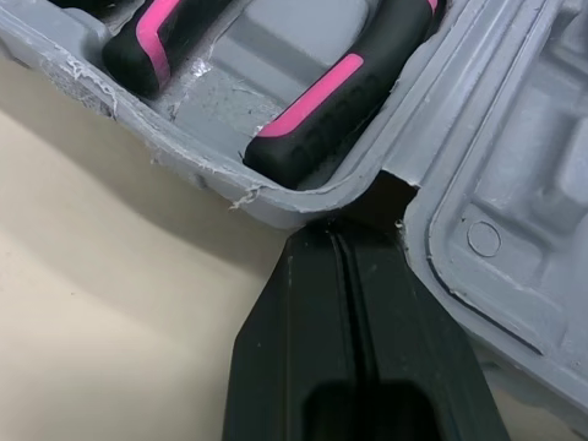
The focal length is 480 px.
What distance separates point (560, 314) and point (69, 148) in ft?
0.338

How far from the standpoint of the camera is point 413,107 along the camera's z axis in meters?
0.089

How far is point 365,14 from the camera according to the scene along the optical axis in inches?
4.52

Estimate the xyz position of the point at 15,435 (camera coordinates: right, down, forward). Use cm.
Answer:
(-4.8, 3.7, 8.6)

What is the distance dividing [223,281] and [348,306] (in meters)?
0.039

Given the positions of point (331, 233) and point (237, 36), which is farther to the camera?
point (237, 36)

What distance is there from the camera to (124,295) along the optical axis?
9.7cm

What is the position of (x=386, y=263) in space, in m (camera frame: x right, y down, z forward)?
(0.014, 0.006, 0.072)

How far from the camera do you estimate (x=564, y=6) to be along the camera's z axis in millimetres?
114

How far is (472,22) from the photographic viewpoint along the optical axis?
10.1cm

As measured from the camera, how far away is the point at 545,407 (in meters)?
0.080

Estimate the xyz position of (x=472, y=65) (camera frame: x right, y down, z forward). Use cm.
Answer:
(3.6, -3.2, 9.7)

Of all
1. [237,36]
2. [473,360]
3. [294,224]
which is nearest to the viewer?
[473,360]

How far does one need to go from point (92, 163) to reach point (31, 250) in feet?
0.072

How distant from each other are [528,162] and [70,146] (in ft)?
0.335

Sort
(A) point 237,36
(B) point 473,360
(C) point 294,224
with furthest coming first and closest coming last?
1. (A) point 237,36
2. (C) point 294,224
3. (B) point 473,360

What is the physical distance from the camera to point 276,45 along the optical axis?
10.8cm

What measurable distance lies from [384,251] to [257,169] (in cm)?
2.8

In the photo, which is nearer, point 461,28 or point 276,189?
point 276,189

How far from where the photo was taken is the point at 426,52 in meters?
0.096

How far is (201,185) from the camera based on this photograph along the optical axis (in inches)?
3.32
